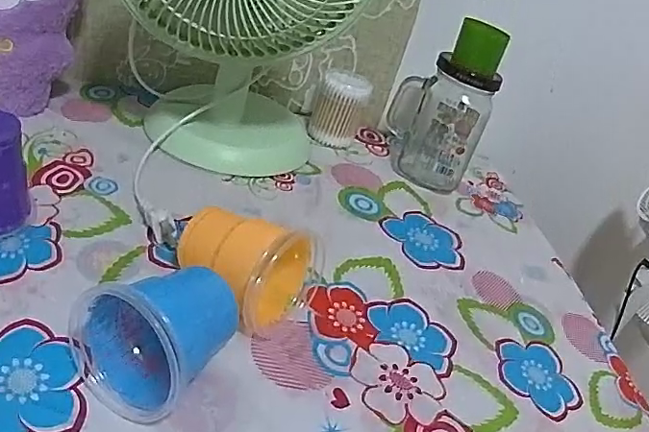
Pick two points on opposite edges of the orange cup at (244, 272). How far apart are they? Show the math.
True span ≈ 9.2 cm
Edge pixels: (176, 251), (301, 291)
Span in the image = √((301 - 176)² + (291 - 251)²) = 131 px
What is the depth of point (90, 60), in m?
0.633
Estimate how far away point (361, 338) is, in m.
0.415
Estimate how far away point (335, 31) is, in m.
0.455
